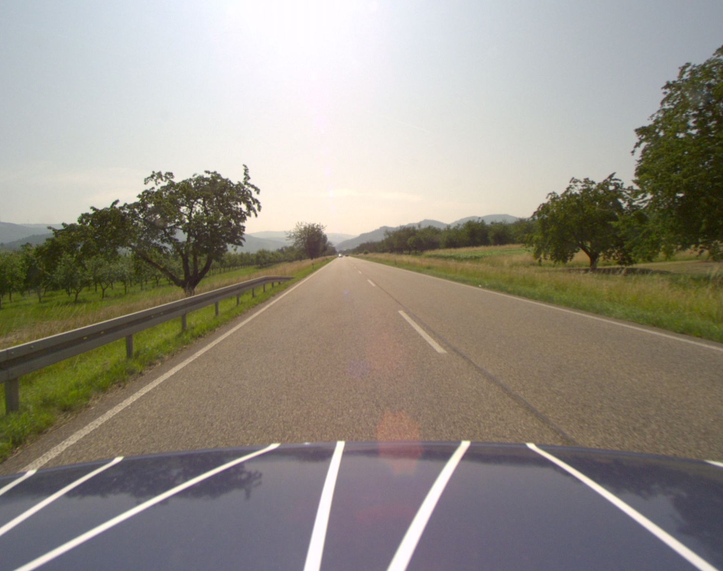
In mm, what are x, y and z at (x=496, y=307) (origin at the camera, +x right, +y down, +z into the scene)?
(3674, 601, 10575)

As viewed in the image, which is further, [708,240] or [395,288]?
[708,240]

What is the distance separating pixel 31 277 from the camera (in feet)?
96.6

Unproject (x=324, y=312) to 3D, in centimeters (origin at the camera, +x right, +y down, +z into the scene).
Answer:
(-113, 76, 1076)

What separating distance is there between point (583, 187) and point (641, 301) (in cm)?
2494

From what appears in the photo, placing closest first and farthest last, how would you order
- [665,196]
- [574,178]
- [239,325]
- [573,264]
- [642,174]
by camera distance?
[239,325] < [665,196] < [642,174] < [574,178] < [573,264]

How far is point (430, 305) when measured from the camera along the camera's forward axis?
11419mm

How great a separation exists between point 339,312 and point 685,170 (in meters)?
22.1

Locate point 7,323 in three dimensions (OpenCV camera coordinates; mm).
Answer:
(-19551, 2077, 19384)

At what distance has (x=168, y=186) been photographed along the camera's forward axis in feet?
57.9

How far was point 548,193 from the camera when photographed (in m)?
33.7

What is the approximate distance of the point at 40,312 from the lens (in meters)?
23.2

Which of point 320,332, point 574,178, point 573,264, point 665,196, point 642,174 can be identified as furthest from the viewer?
point 573,264

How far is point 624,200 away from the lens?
98.0 ft

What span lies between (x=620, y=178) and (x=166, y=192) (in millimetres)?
32034

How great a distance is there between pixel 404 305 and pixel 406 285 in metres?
6.93

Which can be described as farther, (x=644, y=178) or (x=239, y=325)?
(x=644, y=178)

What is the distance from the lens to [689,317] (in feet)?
29.6

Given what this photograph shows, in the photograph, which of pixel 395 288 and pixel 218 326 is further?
pixel 395 288

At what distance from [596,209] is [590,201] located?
1432 millimetres

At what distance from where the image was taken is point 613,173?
2956cm

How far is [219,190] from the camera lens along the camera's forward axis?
1898 cm

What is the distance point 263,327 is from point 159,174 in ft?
47.4
